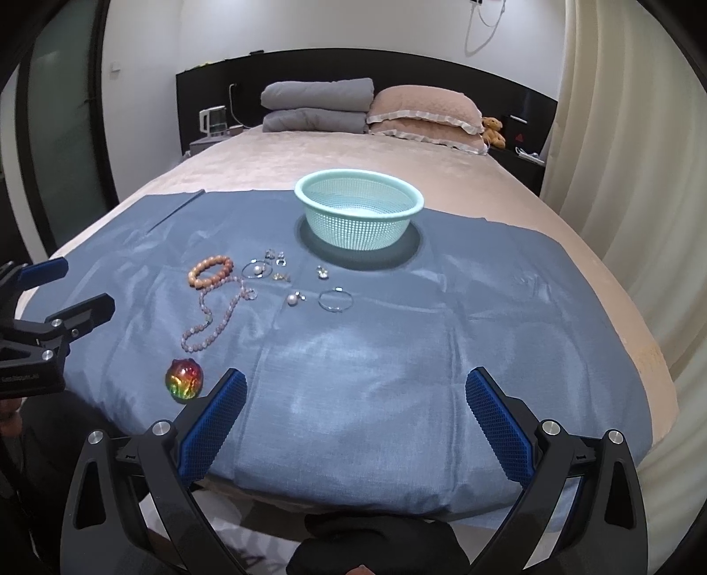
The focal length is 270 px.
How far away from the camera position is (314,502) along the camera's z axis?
195 millimetres

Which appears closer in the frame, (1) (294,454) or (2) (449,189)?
(1) (294,454)

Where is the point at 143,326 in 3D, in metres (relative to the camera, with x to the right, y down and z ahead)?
(-0.275, 0.042, 0.278)

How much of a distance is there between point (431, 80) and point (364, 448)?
6.500 feet

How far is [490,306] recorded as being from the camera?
1.140 ft

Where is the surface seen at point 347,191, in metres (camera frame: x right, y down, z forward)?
(-0.012, -0.199, 0.503)

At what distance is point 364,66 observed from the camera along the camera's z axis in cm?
133.2

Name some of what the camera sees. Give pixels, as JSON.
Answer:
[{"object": "bracelet", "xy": [211, 271]}]

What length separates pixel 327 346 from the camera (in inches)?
11.23

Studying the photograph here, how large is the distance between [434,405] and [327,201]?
0.405 meters

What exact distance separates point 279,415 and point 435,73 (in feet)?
6.572

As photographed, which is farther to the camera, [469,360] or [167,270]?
[167,270]

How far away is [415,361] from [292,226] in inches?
12.51

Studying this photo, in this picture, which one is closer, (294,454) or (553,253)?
(294,454)

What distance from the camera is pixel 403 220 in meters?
0.381

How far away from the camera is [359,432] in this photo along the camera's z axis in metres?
0.223

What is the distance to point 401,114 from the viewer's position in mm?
1255

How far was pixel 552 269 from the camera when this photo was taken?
1.433ft
